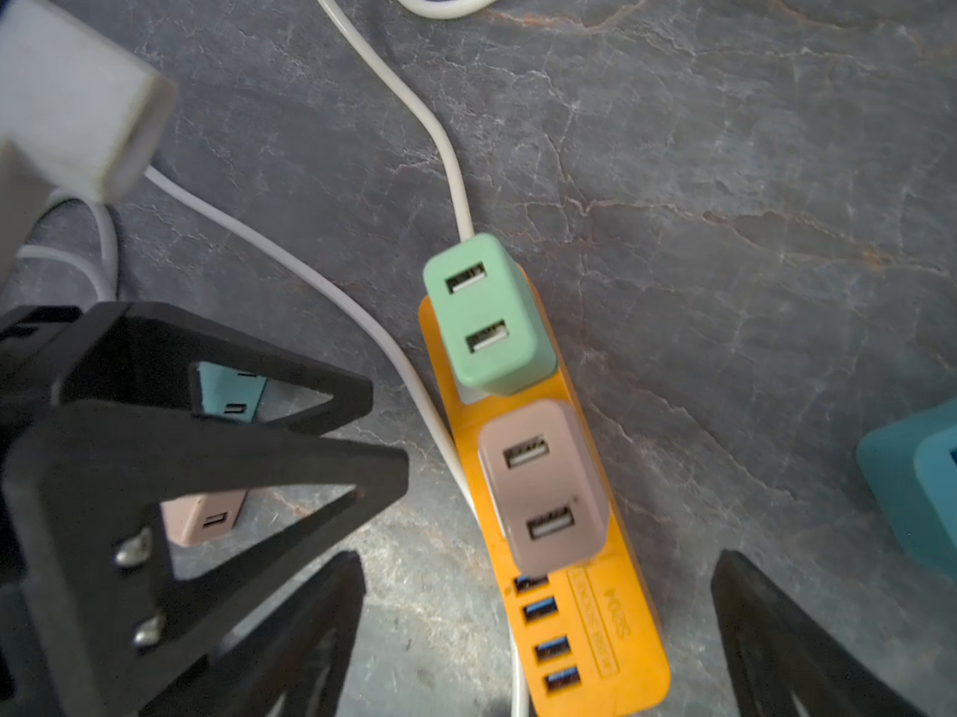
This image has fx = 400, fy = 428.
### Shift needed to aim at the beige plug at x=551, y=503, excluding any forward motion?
6 millimeters right, 5 millimeters up.

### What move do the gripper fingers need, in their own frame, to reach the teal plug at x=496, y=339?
10 millimeters left, 37 millimeters up, 43 millimeters forward.

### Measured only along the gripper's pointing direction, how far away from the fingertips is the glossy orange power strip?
24 millimeters.

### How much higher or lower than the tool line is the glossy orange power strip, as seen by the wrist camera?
57 millimeters down.

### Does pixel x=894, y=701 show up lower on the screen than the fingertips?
Yes.

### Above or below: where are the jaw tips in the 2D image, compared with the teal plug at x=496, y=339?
Below.

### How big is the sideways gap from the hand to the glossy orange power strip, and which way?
25 millimeters right.

